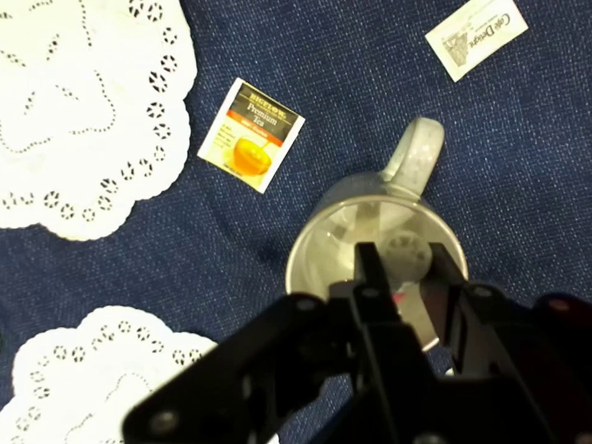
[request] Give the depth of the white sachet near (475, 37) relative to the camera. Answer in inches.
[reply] 11.9 in.
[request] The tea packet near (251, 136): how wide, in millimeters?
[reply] roughly 57 mm
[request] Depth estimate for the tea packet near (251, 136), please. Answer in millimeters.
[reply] Maybe 328 mm.
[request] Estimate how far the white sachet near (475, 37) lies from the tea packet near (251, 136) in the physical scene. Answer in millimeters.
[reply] ~167 mm
